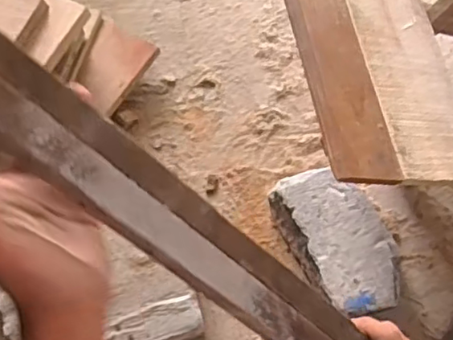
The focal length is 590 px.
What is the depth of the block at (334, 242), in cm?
79.9
